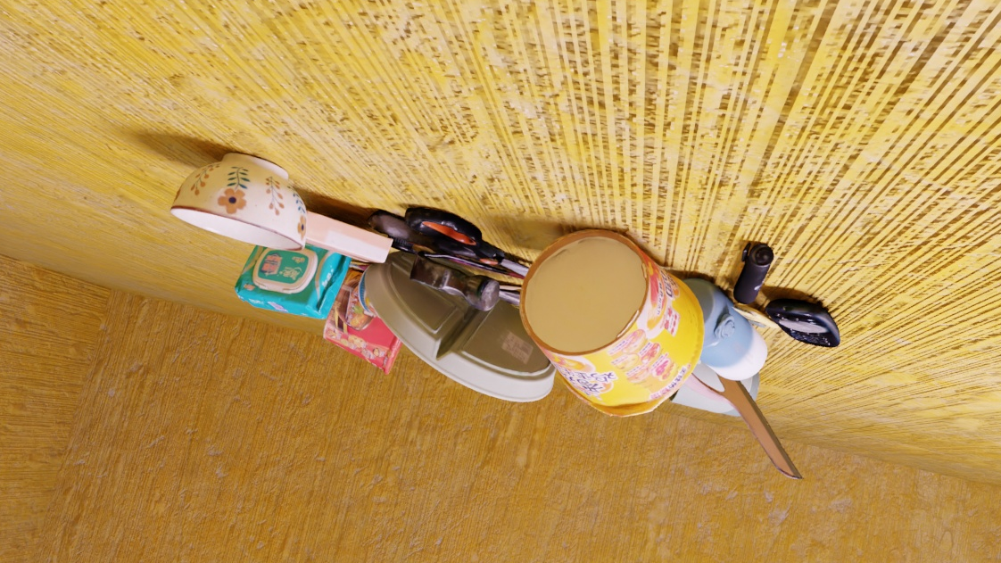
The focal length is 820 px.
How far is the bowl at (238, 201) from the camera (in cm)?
69.9
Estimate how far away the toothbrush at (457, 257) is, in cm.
88.2
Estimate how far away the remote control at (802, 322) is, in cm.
74.3
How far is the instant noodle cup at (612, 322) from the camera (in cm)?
67.6
